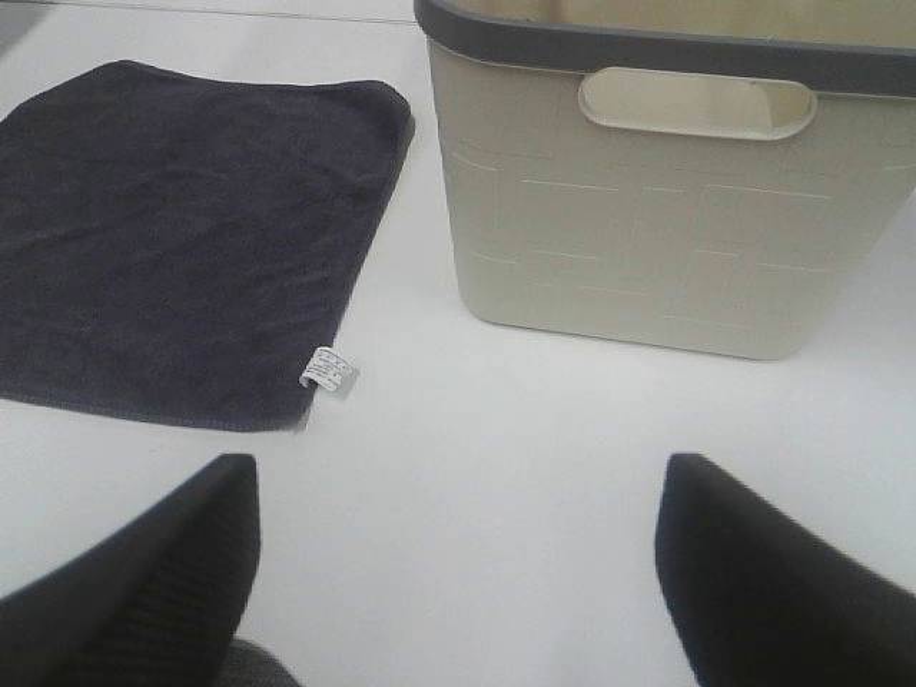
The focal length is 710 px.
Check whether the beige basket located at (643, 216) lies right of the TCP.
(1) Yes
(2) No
(1)
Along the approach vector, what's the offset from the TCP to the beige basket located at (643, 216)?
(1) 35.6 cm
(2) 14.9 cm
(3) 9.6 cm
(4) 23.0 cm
(4)
